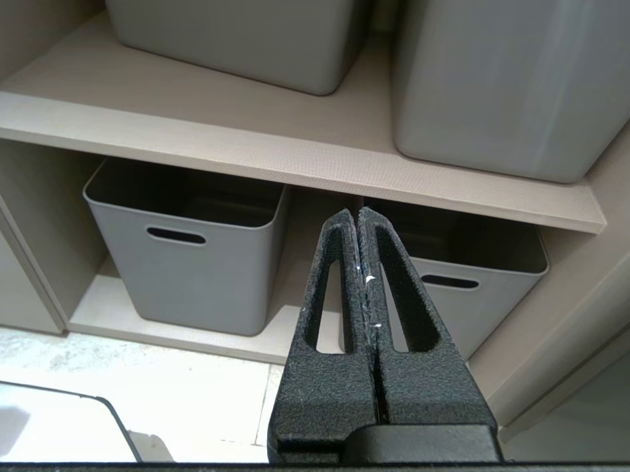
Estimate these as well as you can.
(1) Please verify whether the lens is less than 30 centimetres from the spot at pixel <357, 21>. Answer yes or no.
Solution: No
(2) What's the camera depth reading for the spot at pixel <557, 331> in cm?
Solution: The depth is 55.5 centimetres.
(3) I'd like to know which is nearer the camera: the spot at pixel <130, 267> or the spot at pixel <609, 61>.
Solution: The spot at pixel <609, 61> is in front.
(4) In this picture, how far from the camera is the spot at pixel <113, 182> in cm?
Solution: Its depth is about 60.4 centimetres.
